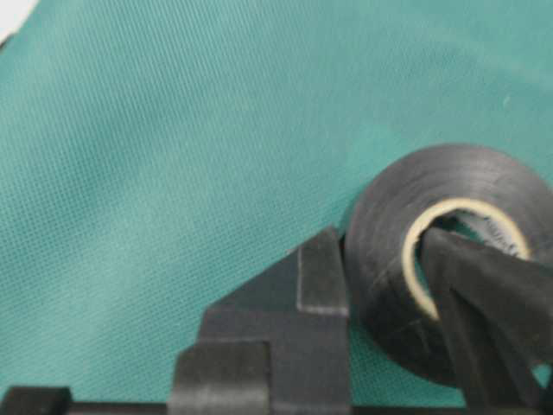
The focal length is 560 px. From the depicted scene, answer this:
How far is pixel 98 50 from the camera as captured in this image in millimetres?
173

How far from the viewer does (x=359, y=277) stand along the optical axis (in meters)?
0.152

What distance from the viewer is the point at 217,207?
17.2 cm

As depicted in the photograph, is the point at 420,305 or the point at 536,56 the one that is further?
the point at 536,56

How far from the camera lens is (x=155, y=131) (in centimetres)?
17.2

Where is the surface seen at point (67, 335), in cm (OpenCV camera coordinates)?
(-5.9, 3.5, 16.3)

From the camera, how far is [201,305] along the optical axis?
0.168m

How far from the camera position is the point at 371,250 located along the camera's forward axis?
153 mm

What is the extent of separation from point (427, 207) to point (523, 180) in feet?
0.097

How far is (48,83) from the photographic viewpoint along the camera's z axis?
0.560 ft

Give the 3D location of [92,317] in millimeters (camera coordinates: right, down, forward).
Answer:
(-53, 30, 164)

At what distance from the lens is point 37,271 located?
0.164 m

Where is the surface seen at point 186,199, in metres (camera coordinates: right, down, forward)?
(-0.026, -0.005, 0.171)

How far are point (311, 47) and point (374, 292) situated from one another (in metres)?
0.082

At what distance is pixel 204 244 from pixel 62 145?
5.2 cm

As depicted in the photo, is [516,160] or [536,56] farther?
[536,56]

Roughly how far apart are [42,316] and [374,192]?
10.2 cm

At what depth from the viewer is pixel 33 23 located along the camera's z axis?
6.82 inches

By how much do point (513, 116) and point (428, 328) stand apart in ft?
0.261
